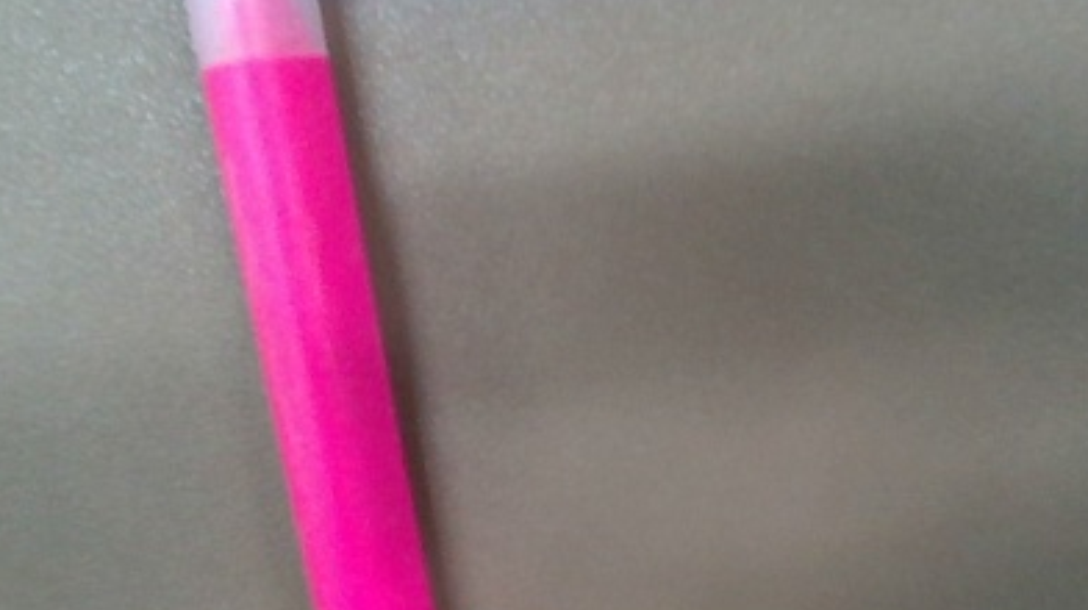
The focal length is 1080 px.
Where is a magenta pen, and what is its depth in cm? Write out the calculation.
Pixel: (326, 422)
Endpoints: (243, 282), (368, 257)
Apparent size = √((368 - 243)² + (282 - 257)²) = 127 px
Physical size ≈ 1.5 cm
Distance from the camera = focal length · physical size / apparent size = 1080 · 1.5 / 127 = 12.8 cm
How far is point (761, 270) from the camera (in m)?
0.136
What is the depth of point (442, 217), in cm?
13.7
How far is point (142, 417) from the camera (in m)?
0.146
